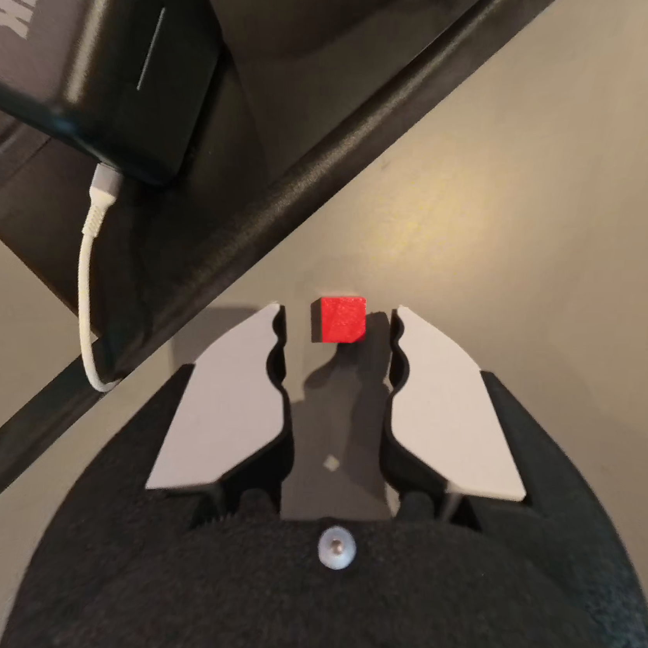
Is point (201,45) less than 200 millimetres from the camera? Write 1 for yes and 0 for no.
1
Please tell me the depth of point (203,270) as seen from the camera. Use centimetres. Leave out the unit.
16.0
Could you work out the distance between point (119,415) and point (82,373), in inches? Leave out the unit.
1.1
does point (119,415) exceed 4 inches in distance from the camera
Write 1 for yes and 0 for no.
1
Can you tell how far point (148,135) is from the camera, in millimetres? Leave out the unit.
123
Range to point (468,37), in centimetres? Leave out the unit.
14.3
